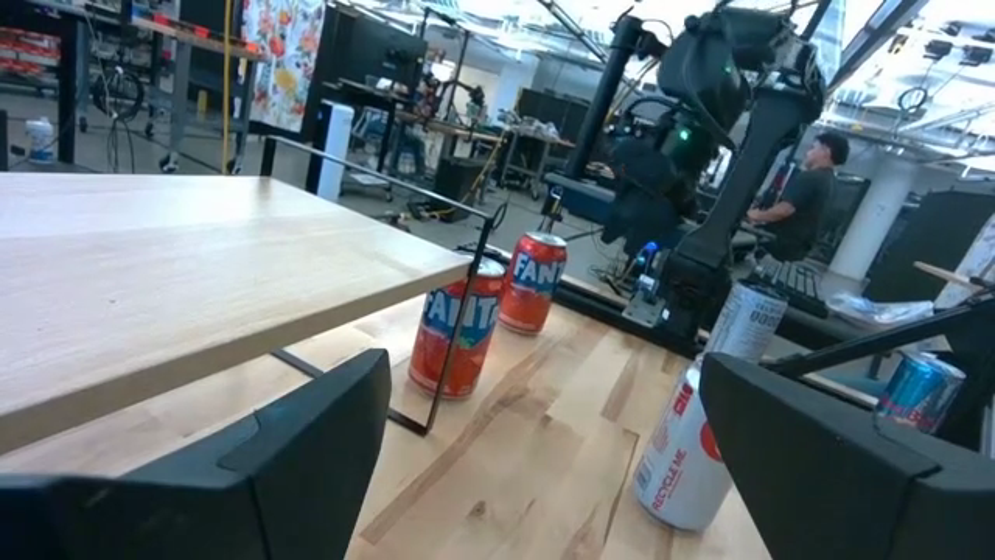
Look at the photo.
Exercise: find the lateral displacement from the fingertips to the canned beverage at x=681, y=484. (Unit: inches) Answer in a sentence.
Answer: It's 4.7 inches to the right.
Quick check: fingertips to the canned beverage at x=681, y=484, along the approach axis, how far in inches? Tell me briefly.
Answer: Estimated 7.8 inches.
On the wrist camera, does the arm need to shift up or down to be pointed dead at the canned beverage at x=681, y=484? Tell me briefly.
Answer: Should be down.
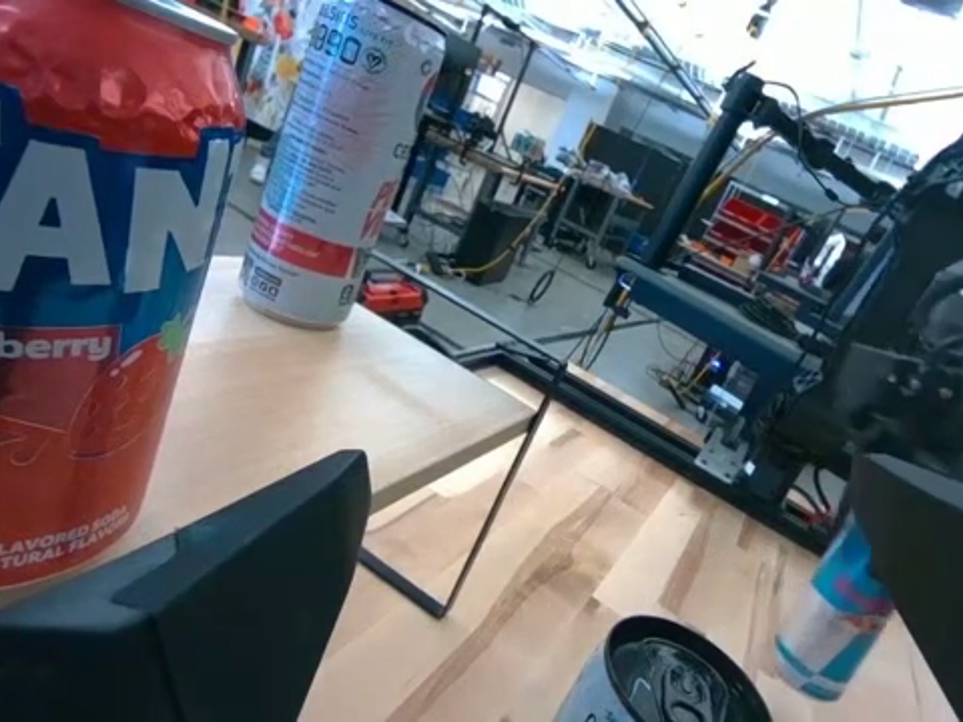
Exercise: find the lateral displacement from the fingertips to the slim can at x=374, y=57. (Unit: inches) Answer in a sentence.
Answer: It's 3.5 inches to the left.
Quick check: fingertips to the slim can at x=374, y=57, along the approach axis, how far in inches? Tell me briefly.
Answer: Estimated 8.4 inches.
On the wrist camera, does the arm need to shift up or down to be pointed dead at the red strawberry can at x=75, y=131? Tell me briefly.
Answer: Should be up.
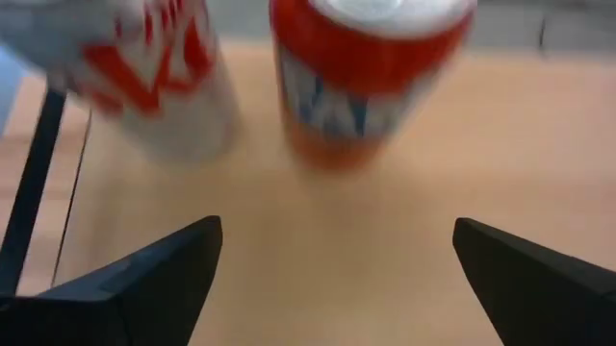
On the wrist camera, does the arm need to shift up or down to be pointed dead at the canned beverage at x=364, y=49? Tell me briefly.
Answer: Should be up.
